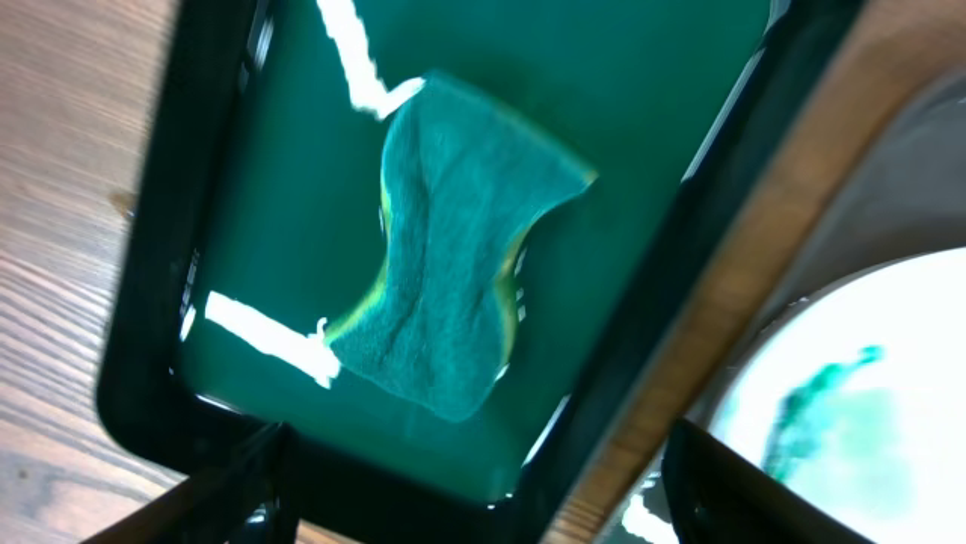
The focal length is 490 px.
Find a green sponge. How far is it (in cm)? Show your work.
Position in the image: (455, 272)
Opposite edges: (379, 386), (511, 110)
Span in the image = √((511 − 379)² + (386 − 110)²) = 306 px
True span ≈ 11.3 cm
Distance from the camera = focal length × true span ÷ span in the image = 490 × 11.3 ÷ 306 = 18.1 cm
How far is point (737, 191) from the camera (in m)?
0.163
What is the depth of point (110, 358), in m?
0.190
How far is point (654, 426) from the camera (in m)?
0.225
